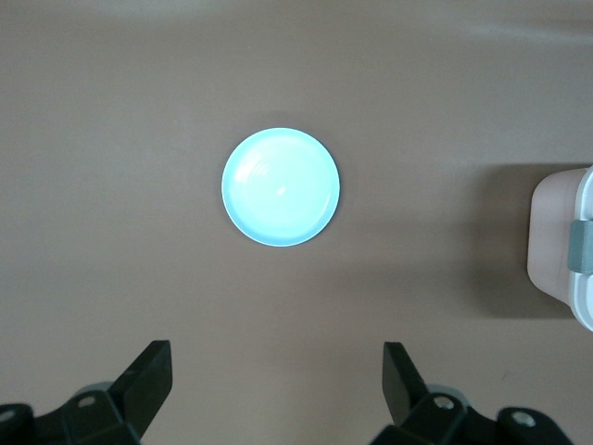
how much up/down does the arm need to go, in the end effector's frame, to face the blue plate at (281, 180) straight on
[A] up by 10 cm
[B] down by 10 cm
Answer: A
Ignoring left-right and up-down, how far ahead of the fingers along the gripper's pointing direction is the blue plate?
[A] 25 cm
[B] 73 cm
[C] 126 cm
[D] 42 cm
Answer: D
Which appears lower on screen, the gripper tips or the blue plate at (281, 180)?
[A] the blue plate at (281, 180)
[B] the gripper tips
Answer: B
